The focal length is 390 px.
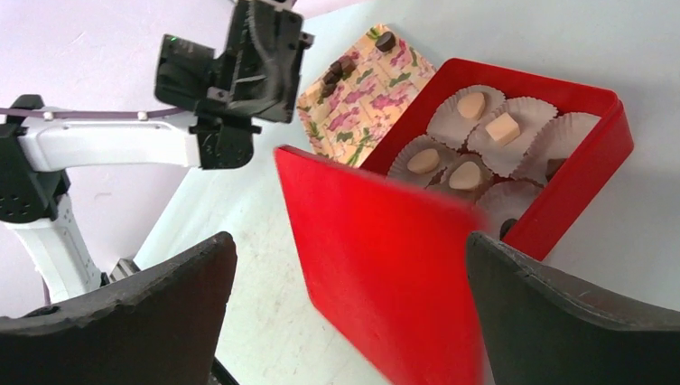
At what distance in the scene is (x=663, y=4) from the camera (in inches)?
14.48

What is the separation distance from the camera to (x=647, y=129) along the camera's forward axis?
320mm

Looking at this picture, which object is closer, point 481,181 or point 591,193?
point 591,193

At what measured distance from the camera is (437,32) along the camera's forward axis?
0.585 meters

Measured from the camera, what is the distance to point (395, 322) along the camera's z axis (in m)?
0.300

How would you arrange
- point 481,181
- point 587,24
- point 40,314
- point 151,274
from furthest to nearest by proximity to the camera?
point 587,24, point 481,181, point 151,274, point 40,314

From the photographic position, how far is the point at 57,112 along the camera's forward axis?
1.438 ft

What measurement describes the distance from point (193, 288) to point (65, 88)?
0.958 metres

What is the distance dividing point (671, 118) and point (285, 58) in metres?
0.326

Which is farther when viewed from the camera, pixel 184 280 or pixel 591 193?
pixel 591 193

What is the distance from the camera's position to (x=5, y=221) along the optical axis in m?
0.444

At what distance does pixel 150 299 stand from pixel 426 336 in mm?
220

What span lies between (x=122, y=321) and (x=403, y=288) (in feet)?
0.710

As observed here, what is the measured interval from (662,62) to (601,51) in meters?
0.057

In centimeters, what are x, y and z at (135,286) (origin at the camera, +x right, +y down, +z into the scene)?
(-5.0, 2.3, 9.6)

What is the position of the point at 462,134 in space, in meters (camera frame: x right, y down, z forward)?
(0.140, -0.066, 0.438)

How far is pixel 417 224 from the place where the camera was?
0.754 ft

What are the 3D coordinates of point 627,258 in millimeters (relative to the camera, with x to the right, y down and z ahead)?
(217, 50, 285)

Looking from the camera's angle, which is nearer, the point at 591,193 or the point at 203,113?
the point at 591,193

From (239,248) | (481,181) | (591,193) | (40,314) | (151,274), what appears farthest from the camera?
(239,248)

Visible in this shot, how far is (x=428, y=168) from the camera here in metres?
0.440

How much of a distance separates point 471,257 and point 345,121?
0.497 metres

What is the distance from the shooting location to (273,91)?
303 mm
